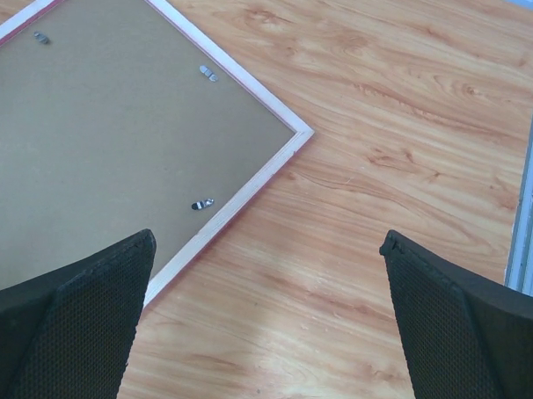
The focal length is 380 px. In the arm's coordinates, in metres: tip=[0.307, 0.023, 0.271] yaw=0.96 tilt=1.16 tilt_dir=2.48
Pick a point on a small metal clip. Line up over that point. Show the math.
Small metal clip: pixel (205, 68)
Spot straight below the gripper: (250, 277)
Offset right in the image ≈ -0.059 m
Offset up in the image ≈ 0.232 m
Image right, in the arm's axes = (cos(yaw), sin(yaw)) = (cos(0.96), sin(0.96)) = (0.574, 0.819)
Image up, in the arm's axes = (-sin(yaw), cos(yaw)) = (-0.819, 0.574)
Move = offset right * image right + offset up * image up = -0.059 * (0.574, 0.819) + 0.232 * (-0.819, 0.574) = (-0.224, 0.085) m
Target = tip + move = (0.307, 0.023) + (-0.224, 0.085) = (0.083, 0.108) m
Length of the move = sqrt((-0.224)^2 + 0.085^2) = 0.240 m
Lined up before moving (within 0.02 m)? 0.240 >= 0.02, so no
